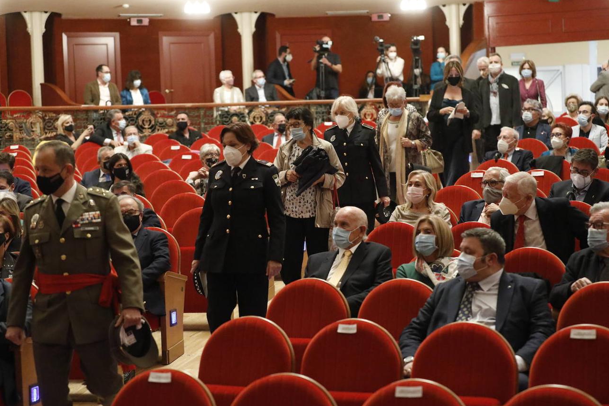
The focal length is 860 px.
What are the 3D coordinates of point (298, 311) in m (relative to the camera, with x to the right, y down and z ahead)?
(-0.03, 0.49, 3.90)

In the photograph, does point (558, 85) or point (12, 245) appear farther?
point (558, 85)

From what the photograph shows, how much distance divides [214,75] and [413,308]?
1322 centimetres

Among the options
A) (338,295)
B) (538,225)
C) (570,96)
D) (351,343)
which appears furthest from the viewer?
(570,96)

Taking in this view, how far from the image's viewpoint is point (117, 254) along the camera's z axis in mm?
3293

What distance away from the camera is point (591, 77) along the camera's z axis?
52.9 ft

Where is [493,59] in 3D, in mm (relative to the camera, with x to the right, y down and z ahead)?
(1889, -1435, 8633)

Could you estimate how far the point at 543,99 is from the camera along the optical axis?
9789 millimetres

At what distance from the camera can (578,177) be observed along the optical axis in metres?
5.58

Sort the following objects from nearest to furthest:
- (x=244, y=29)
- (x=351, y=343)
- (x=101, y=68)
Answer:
1. (x=351, y=343)
2. (x=101, y=68)
3. (x=244, y=29)

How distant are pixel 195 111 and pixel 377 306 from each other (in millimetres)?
9499

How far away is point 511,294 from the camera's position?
141 inches

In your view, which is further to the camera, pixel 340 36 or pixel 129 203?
pixel 340 36

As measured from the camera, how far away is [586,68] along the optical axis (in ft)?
53.2

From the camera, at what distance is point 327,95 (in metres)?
15.0

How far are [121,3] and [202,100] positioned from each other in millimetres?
2708

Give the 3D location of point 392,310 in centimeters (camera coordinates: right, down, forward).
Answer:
(39, 47, 382)

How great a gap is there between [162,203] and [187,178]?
0.52m

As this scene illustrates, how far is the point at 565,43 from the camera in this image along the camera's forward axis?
632 inches

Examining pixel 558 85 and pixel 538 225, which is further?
pixel 558 85

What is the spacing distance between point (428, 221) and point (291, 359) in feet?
4.00

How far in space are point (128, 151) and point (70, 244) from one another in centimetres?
641

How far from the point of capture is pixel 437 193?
20.4 ft
